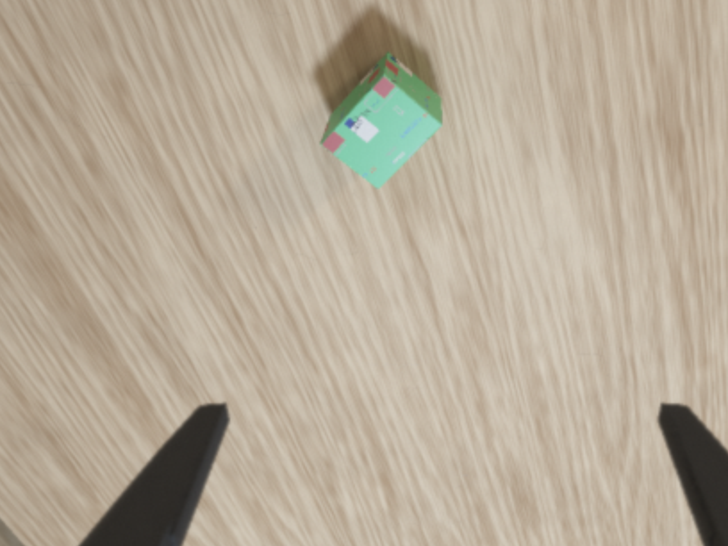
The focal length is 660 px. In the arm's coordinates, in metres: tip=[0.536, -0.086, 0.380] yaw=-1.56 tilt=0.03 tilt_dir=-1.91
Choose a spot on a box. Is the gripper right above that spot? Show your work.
Box: at (382, 122)
Going straight down, the gripper lands at: (432, 22)
Error right in the picture: about -0.032 m
Error up in the picture: about -0.050 m
Picture right, in the arm's axes = (cos(yaw), sin(yaw)) = (cos(-1.56), sin(-1.56)) = (0.011, -1.000)
Picture up, in the arm's axes = (-sin(yaw), cos(yaw)) = (1.000, 0.011)
Move = error right * picture right + error up * picture up = -0.032 * (0.011, -1.000) + (-0.050) * (1.000, 0.011) = (-0.050, 0.031) m
New position = tip + move = (0.536, -0.086) + (-0.050, 0.031) = (0.486, -0.055) m
Distance to move = sqrt((-0.050)^2 + 0.031^2) = 0.059 m
Lined up (within 0.02 m)? 0.059 >= 0.02, so no
